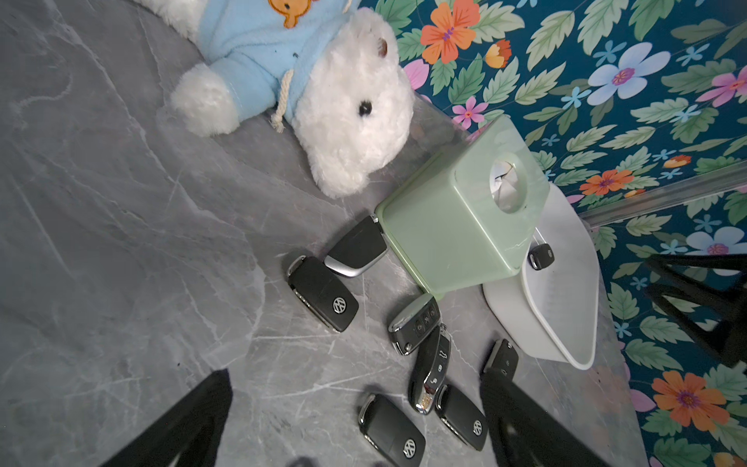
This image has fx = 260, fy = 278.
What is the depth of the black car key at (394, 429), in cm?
20.1
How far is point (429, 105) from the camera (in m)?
0.408
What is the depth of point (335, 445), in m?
0.203
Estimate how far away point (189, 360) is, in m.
0.172
